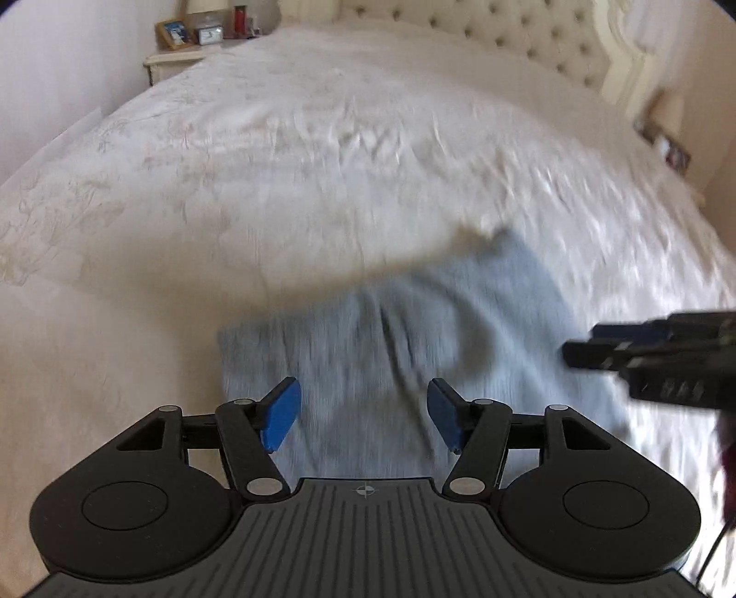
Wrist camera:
true distance the spot at pixel (531,143) to the cream tufted headboard near (528,41) - 0.967 metres
distant one of the spot at pixel (168,352), the spot at pixel (583,110) - The spot at pixel (583,110)
camera depth of the spot at pixel (562,375) - 0.247 metres
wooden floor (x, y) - Not in view
white textured bedspread pixel - (321,152)
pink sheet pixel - Pink sheet not found
estimated 3D distance, the light grey-blue fabric pants near (405,340) to the spot at pixel (89,402) - 0.233 metres
